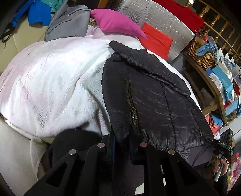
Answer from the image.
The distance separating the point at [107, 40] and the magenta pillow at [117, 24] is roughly 127 millimetres.
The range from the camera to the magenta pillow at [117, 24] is 371 millimetres.
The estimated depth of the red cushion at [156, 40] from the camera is 731 millimetres.
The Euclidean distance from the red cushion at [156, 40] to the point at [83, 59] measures 838 millimetres.
